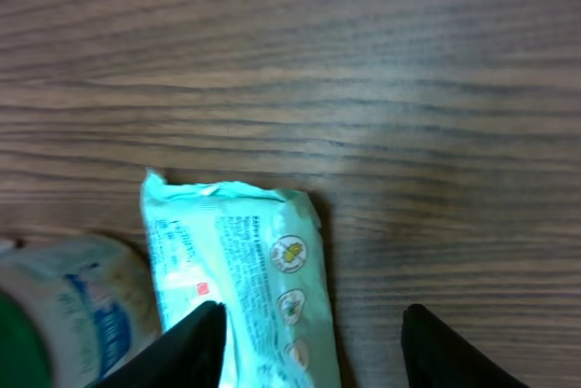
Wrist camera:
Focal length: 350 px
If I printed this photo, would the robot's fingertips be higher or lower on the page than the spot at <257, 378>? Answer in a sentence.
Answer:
The robot's fingertips are higher in the photo.
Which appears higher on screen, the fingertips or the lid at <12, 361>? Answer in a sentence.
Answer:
The fingertips are higher in the picture.
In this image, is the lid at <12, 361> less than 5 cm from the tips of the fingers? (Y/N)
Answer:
N
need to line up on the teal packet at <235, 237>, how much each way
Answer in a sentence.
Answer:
You'd go 2.9 cm to the left and 0.6 cm up.
